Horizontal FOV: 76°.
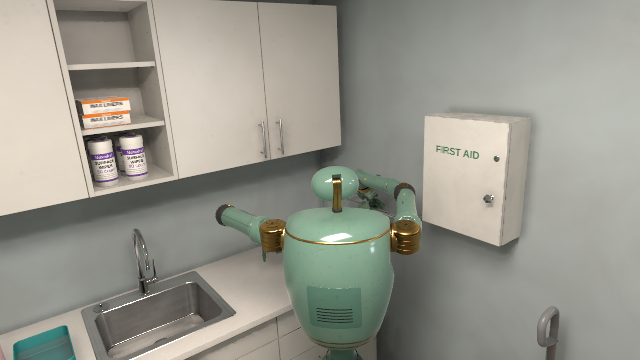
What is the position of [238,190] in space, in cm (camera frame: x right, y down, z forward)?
(-44.9, 5.8, 224.2)

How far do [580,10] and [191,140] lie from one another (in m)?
1.459

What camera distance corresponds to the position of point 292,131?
6.518 ft

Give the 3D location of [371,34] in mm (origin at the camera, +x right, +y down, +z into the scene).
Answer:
(252, -712, 1990)

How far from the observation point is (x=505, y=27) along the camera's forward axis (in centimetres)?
146.7

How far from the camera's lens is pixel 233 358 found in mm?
1733

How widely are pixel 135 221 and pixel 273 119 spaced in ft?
2.688

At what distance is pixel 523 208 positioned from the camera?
5.102ft

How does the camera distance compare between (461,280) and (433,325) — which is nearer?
(461,280)

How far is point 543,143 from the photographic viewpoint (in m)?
1.445

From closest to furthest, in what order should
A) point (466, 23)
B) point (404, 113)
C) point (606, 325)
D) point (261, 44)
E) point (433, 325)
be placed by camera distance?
point (606, 325) → point (466, 23) → point (261, 44) → point (404, 113) → point (433, 325)

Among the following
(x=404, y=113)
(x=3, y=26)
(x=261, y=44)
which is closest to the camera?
(x=3, y=26)

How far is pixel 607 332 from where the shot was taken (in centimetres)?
140.6

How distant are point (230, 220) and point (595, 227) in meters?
1.317

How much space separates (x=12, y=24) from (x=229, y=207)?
943 mm

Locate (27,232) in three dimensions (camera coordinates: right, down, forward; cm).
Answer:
(-121.2, 21.8, 168.6)

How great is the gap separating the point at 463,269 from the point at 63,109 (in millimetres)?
1721

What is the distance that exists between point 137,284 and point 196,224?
399 mm

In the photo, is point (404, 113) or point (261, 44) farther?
point (404, 113)

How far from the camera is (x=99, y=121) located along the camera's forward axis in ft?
4.929

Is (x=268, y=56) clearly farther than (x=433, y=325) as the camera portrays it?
No

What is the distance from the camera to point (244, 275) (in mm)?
2080

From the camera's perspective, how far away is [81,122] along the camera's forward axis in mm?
1509
